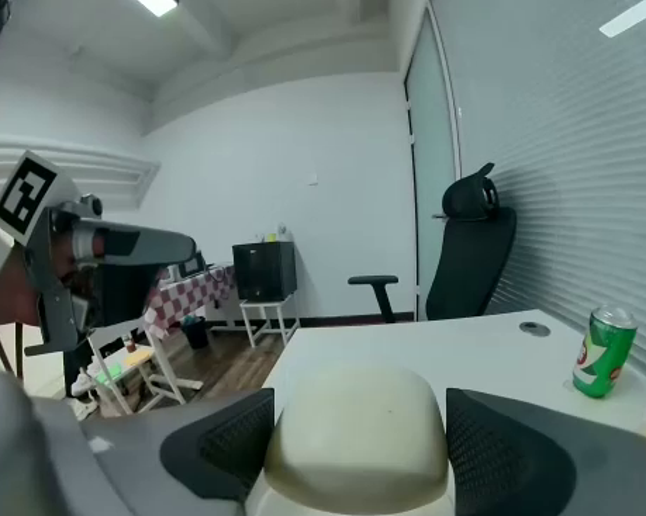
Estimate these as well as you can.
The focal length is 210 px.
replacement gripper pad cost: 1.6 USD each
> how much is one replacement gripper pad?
1.6 USD
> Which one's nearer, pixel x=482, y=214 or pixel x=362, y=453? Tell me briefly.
pixel x=362, y=453
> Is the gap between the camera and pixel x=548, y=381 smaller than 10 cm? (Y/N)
N
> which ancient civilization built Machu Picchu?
The Inca
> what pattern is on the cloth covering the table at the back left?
It has a red and white checkered pattern.
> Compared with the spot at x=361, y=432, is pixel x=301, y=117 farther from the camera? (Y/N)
Y
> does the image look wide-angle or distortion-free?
Wide-angle, with visible distortion
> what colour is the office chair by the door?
The office chair is black.
